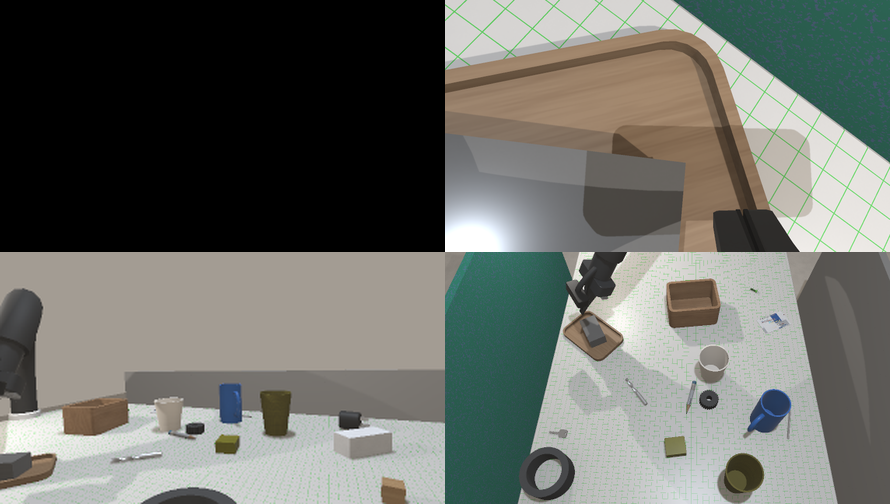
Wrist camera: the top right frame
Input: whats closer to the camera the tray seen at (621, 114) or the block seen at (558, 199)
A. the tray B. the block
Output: B
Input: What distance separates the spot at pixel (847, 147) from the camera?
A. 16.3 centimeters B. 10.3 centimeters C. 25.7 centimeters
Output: A
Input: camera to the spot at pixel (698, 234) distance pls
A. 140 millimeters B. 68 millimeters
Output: A
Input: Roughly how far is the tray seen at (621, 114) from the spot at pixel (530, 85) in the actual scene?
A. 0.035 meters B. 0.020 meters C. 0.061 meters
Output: A
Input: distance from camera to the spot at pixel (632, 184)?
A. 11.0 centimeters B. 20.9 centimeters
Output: A
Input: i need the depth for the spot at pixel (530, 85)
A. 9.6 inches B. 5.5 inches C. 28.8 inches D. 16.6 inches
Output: B
